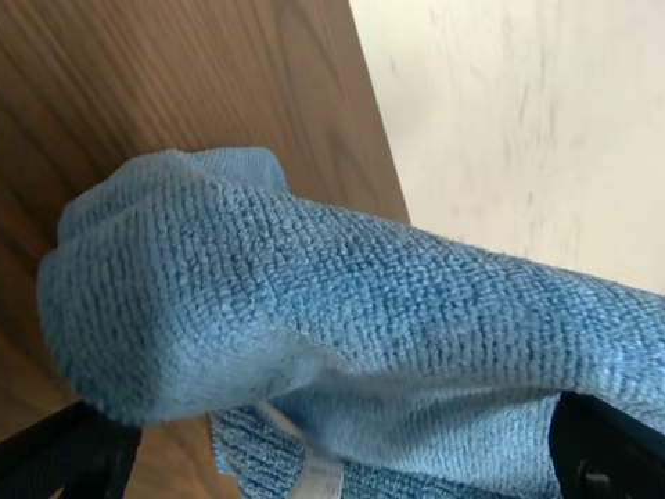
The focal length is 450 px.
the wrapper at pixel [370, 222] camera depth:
No wrapper in this image
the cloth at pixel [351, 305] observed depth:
82 millimetres
